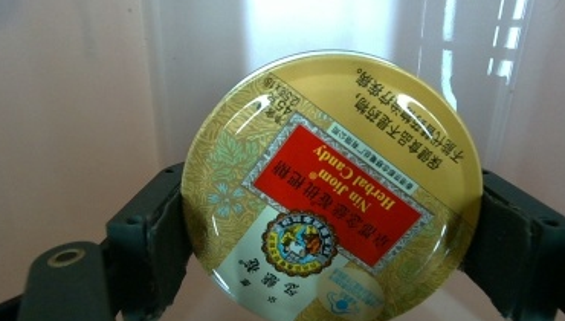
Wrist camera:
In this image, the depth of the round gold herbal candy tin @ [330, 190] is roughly 68 millimeters.
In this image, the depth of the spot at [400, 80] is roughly 62 millimeters.
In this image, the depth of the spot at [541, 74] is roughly 127 millimeters.
